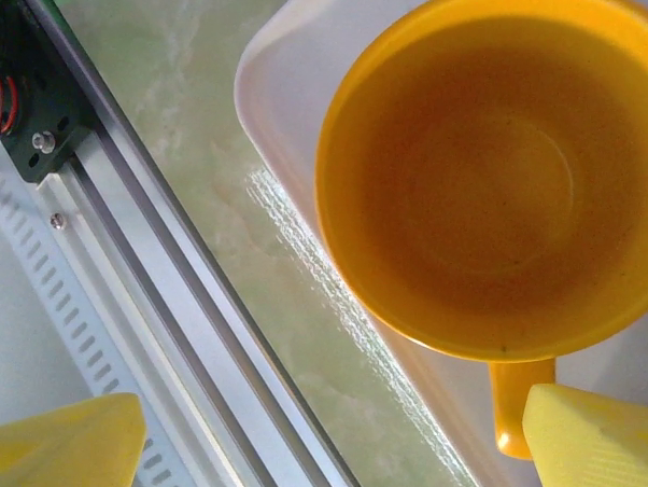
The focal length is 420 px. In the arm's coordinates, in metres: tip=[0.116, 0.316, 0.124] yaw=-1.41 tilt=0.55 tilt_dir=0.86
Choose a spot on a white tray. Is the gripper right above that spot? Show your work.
White tray: pixel (293, 66)
Spot straight below the gripper: (420, 315)
Offset right in the picture: about -0.057 m
Offset up in the picture: about 0.122 m
Picture right, in the arm's axes = (cos(yaw), sin(yaw)) = (cos(-1.41), sin(-1.41)) = (0.160, -0.987)
Picture up, in the arm's axes = (-sin(yaw), cos(yaw)) = (0.987, 0.160)
Move = offset right * picture right + offset up * picture up = -0.057 * (0.160, -0.987) + 0.122 * (0.987, 0.160) = (0.111, 0.076) m
Goal = tip + move = (0.116, 0.316) + (0.111, 0.076) = (0.227, 0.392) m
Distance to move = sqrt(0.111^2 + 0.076^2) = 0.135 m
Lined up (within 0.02 m)? 0.135 >= 0.02, so no
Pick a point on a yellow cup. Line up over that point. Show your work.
Yellow cup: pixel (491, 163)
Spot straight below the gripper: (420, 315)
Offset right in the picture: about 0.033 m
Offset up in the picture: about 0.066 m
Picture right, in the arm's axes = (cos(yaw), sin(yaw)) = (cos(-1.41), sin(-1.41)) = (0.160, -0.987)
Picture up, in the arm's axes = (-sin(yaw), cos(yaw)) = (0.987, 0.160)
Move = offset right * picture right + offset up * picture up = 0.033 * (0.160, -0.987) + 0.066 * (0.987, 0.160) = (0.070, -0.022) m
Goal = tip + move = (0.116, 0.316) + (0.070, -0.022) = (0.186, 0.294) m
Distance to move = sqrt(0.070^2 + (-0.022)^2) = 0.073 m
Lined up before moving (within 0.02 m)? 0.073 >= 0.02, so no
